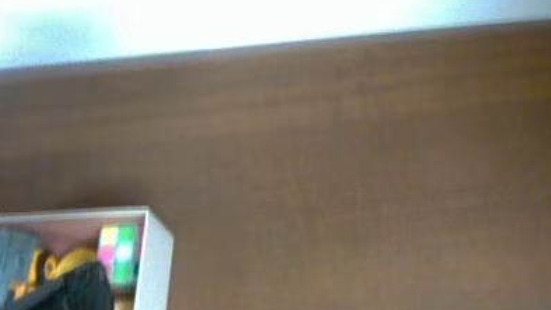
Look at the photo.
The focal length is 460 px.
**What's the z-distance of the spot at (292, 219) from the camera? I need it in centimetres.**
Its depth is about 54.4 cm.

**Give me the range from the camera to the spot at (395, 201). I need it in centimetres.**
Approximately 54.1 cm.

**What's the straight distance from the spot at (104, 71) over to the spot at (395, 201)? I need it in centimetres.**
Estimated: 45.0 cm.

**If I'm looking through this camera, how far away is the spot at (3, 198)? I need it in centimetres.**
Somewhere near 59.4 cm.

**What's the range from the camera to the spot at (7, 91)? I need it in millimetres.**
The depth is 676 mm.

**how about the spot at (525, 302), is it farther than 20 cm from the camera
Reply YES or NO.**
YES

